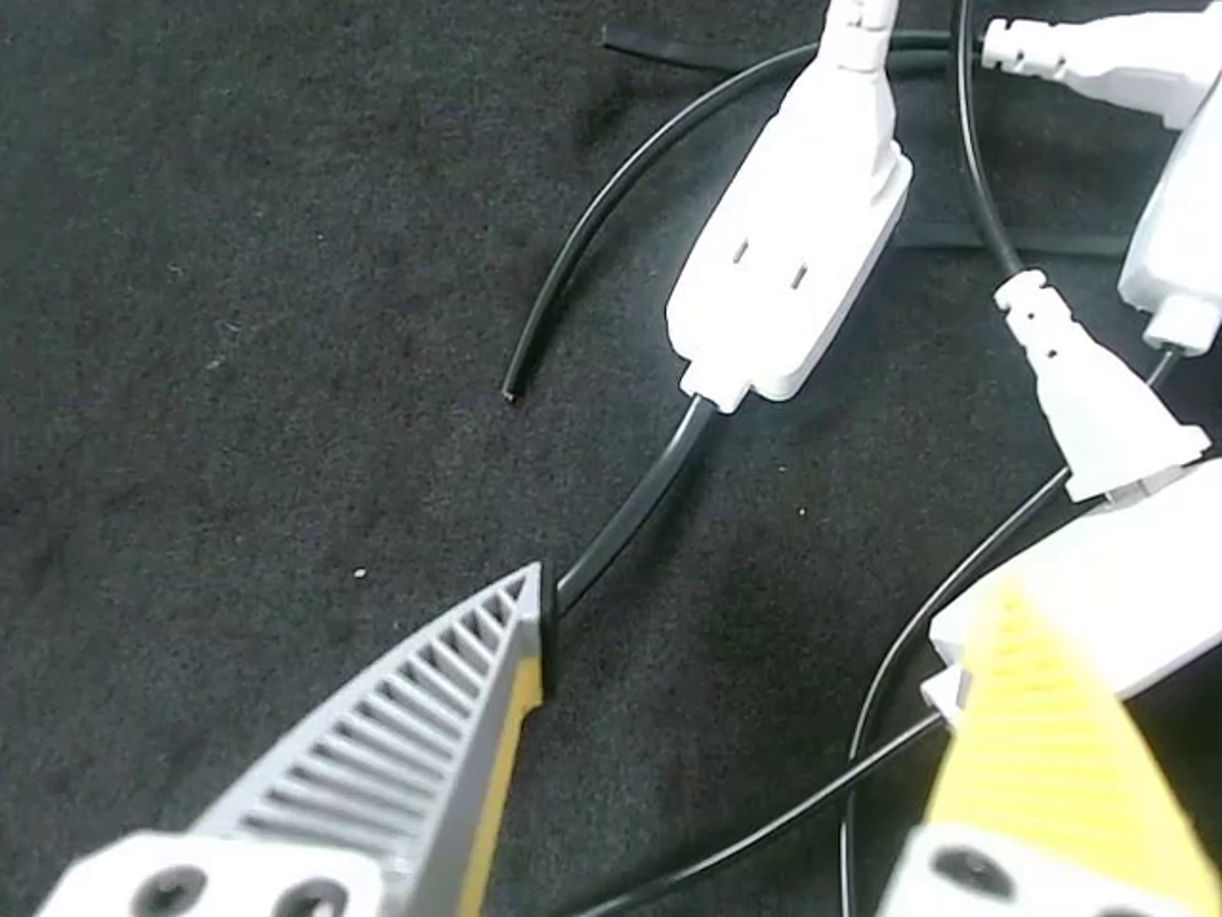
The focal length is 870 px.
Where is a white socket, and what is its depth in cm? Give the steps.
Location: (795, 230)
Edges: (705, 395), (885, 76)
Size in pixels = √((885 − 705)² + (395 − 76)²) = 366 px
Physical size ≈ 6.2 cm
Depth = focal length × physical size / size in pixels = 870 × 6.2 / 366 = 14.7 cm
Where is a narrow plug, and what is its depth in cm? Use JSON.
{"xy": [1098, 402], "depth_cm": 14.2}
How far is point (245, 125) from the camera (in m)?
0.22
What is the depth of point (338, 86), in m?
0.22
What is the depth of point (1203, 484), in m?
0.14
